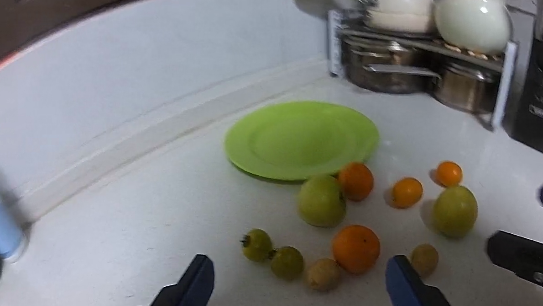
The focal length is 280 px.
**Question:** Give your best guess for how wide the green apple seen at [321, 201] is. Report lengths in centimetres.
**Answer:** 4.6 centimetres

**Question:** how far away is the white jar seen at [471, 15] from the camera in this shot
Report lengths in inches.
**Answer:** 13.5 inches

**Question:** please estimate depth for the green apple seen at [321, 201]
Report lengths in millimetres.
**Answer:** 258 millimetres

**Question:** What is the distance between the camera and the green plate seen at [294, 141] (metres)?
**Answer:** 0.411 metres

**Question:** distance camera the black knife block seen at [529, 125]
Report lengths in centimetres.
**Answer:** 36.9 centimetres

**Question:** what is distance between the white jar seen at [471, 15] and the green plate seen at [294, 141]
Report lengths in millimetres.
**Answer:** 374 millimetres

